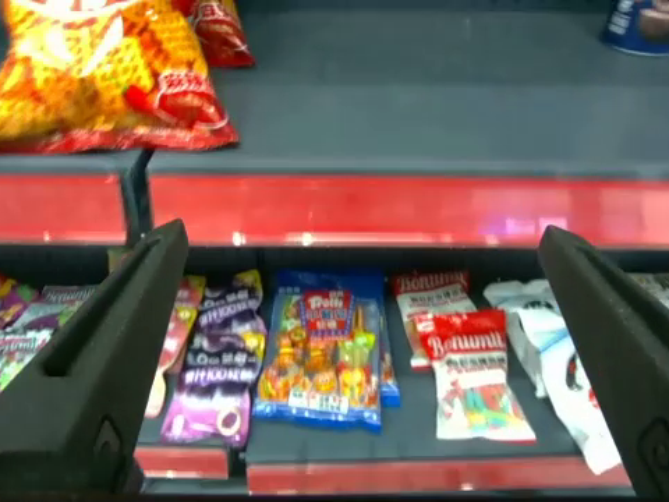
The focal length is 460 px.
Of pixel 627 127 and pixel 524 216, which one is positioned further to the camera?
pixel 627 127

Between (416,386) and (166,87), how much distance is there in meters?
0.484

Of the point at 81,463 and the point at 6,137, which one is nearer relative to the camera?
the point at 81,463

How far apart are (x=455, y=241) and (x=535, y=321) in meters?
0.394

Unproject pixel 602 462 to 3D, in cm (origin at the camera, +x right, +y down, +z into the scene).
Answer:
(30.7, 24.2, 52.3)

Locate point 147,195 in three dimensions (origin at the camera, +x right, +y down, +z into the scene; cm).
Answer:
(-11.2, -3.2, 27.4)

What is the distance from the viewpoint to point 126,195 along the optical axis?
0.267 m

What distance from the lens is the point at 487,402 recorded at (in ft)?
1.879

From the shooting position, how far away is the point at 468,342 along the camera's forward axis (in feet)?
2.017

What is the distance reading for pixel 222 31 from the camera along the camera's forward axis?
36.0 cm

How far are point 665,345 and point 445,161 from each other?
0.193m

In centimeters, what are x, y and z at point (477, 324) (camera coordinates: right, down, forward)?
(19.6, 10.2, 63.3)

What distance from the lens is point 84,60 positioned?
0.243m

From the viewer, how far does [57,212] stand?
0.268 metres

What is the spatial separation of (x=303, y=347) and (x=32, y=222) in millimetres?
391

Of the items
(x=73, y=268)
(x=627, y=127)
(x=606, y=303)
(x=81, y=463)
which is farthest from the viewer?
(x=73, y=268)

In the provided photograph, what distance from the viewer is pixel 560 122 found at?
0.309m

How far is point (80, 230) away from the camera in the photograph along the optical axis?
270mm

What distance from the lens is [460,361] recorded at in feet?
1.963

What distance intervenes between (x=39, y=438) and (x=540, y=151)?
0.939 ft

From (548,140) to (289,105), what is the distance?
0.564 feet

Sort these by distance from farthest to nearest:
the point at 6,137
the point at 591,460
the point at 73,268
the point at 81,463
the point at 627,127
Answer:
the point at 73,268, the point at 591,460, the point at 627,127, the point at 6,137, the point at 81,463

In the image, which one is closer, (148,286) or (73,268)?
(148,286)
